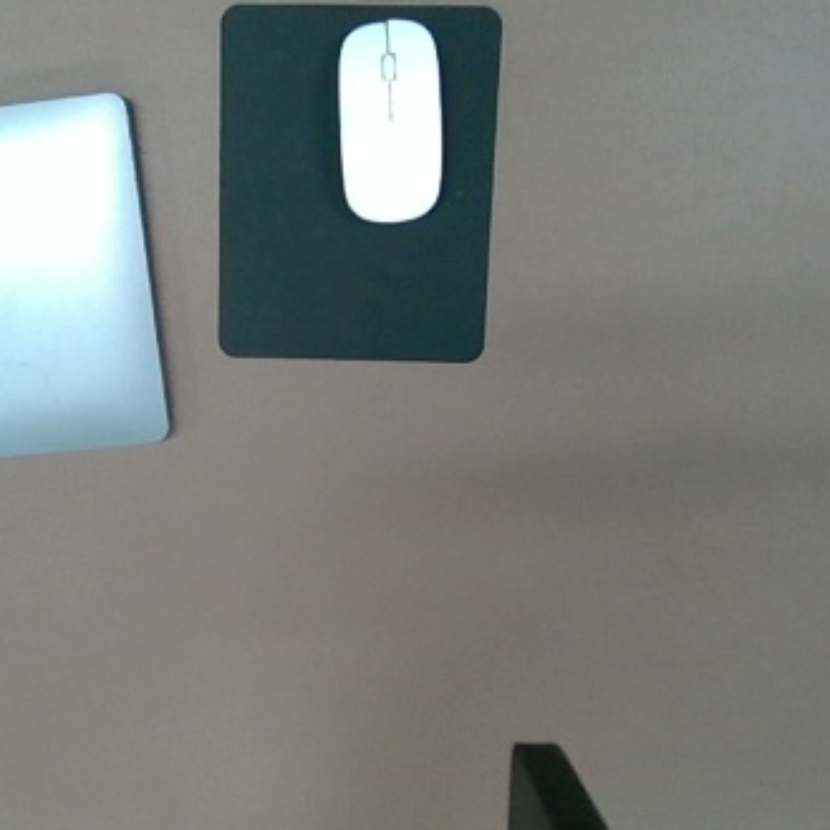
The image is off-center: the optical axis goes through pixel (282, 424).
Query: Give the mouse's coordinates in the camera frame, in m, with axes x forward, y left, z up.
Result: (0.557, -0.061, 0.194)
